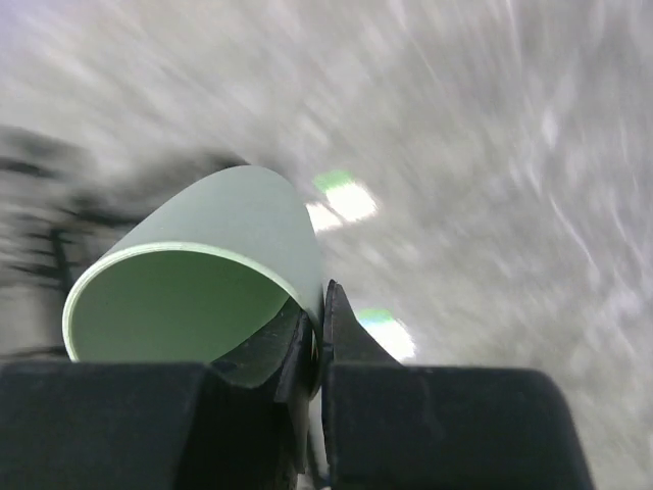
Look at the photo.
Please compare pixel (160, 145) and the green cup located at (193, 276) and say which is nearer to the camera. The green cup located at (193, 276).
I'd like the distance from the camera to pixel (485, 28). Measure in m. About 0.37 m.
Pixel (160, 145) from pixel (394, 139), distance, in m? About 0.29 m.
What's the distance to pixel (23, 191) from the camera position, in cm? About 59 cm.
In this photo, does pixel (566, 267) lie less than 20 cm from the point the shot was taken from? Nope.
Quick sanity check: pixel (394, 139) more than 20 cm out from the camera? Yep.
